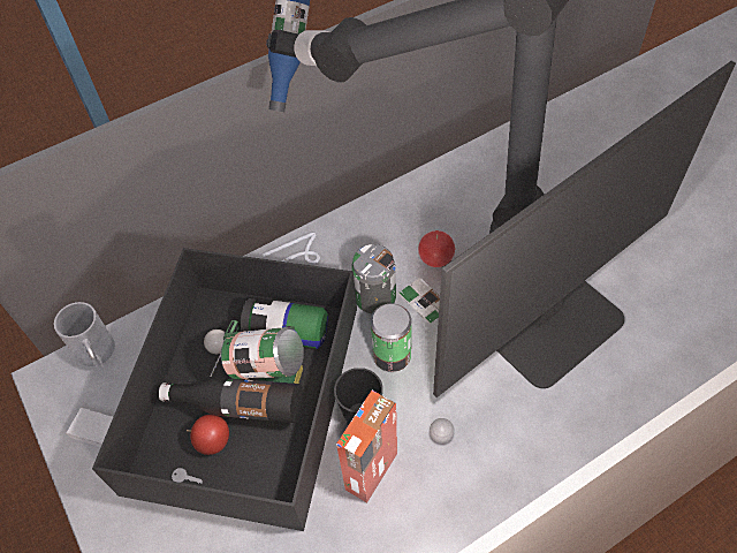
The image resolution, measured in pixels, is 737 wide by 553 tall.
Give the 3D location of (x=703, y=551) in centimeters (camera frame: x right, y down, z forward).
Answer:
(86.5, 71.0, 193.8)

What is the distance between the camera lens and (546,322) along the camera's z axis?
4.289 ft

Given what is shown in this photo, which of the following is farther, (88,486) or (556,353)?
(556,353)

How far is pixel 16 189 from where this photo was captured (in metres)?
1.44

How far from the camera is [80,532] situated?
1143mm

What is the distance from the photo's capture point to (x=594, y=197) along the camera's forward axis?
3.395 feet

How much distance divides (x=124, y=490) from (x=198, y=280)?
397mm

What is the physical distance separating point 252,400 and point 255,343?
0.296 ft

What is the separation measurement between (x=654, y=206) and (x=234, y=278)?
73.1 cm

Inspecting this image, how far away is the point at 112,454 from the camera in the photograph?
1123 mm

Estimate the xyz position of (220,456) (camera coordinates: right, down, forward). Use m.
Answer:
(-0.237, 0.288, 1.199)

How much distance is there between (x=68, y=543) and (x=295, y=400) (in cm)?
123.3

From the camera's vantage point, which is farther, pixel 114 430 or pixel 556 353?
pixel 556 353

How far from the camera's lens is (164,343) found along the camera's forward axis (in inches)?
49.53

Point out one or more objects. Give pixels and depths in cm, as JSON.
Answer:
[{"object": "bottle", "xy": [240, 398], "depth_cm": 114.9}, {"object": "mug", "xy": [90, 341], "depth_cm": 125.0}, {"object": "ball", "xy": [441, 430], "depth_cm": 117.2}]

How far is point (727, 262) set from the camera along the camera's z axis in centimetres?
137.5

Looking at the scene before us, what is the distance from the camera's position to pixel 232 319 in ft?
4.41

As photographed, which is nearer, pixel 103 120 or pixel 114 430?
pixel 114 430
